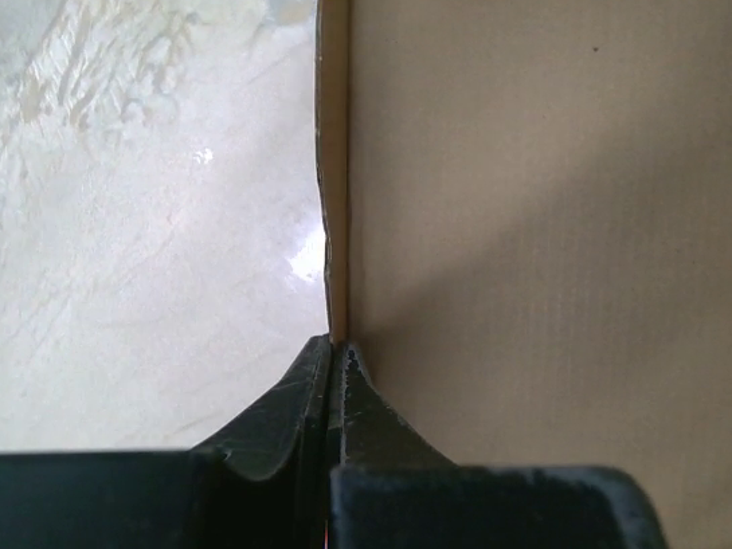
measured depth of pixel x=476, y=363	0.178 m
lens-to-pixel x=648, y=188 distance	0.151 m
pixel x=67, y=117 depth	0.218 m
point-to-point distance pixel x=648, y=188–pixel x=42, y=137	0.238 m
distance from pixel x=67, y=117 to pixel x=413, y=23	0.153 m
